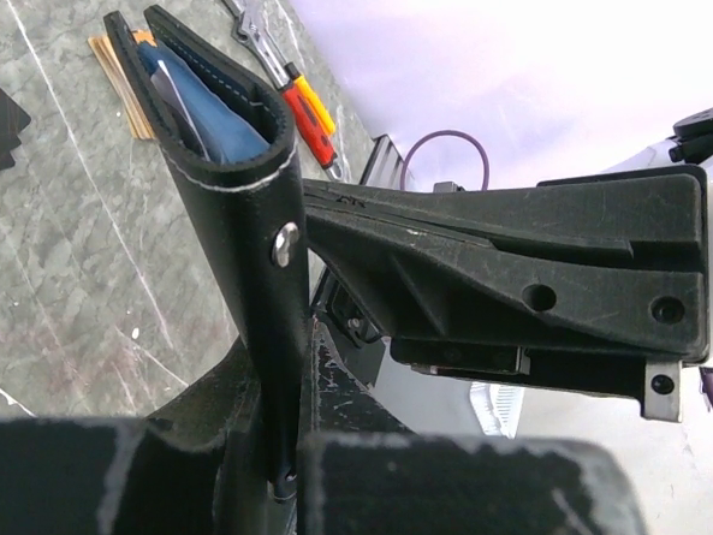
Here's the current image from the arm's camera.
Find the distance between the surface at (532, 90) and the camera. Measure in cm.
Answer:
Roughly 74.1 centimeters
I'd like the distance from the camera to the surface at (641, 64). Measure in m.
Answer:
Roughly 0.689 meters
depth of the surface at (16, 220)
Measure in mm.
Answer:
Roughly 301 millimeters
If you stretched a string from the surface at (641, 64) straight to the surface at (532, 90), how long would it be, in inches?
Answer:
Roughly 5.2 inches
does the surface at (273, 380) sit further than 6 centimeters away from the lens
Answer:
Yes
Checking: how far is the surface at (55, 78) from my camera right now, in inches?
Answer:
Roughly 13.8 inches
